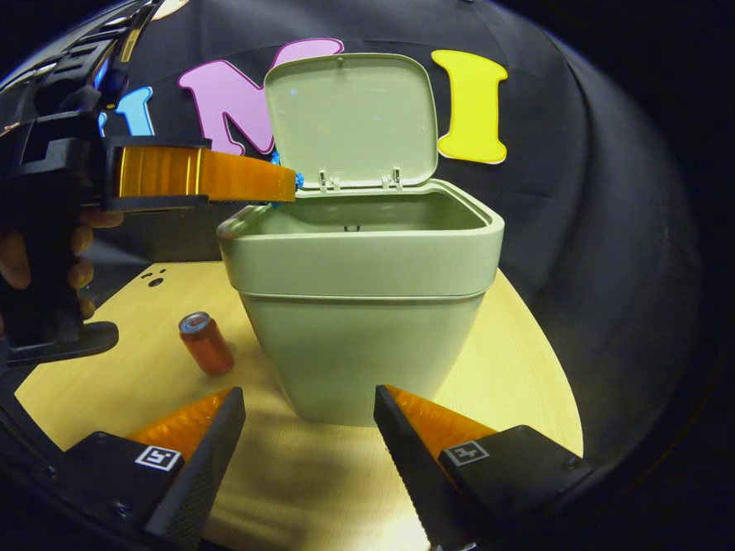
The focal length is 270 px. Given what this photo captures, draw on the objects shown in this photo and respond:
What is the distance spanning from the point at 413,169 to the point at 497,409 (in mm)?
377

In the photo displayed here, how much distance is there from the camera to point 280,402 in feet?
1.060

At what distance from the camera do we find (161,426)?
6.8 centimetres

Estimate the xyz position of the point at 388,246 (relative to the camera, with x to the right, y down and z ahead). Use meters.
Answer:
(0.012, -0.018, 0.141)

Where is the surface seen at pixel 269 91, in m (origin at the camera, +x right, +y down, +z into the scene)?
(-0.098, -0.252, 0.226)

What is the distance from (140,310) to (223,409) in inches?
25.84

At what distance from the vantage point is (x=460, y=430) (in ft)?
0.295

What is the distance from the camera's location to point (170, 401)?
0.290 meters

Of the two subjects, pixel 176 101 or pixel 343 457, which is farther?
pixel 176 101

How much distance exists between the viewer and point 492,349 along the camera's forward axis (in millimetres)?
403

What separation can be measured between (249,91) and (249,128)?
0.093 metres

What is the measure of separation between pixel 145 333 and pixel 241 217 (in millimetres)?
495

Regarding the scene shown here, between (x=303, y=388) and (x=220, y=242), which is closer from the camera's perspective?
(x=220, y=242)

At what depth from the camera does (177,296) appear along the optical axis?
0.560 meters

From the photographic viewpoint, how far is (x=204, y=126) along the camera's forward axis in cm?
39.1

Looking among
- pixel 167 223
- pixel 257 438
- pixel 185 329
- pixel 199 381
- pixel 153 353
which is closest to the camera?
pixel 257 438

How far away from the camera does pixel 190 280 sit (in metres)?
0.632
